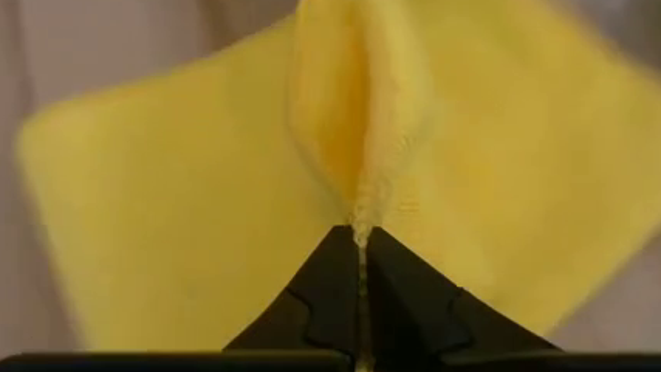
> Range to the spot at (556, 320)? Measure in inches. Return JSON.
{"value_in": 6.4}
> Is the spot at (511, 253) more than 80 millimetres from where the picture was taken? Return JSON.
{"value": true}
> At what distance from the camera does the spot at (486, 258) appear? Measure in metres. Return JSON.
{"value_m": 0.165}
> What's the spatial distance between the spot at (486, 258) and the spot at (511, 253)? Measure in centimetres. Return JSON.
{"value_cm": 0.9}
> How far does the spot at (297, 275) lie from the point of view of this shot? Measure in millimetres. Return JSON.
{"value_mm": 81}
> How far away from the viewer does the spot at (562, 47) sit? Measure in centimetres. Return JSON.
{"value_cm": 19.8}
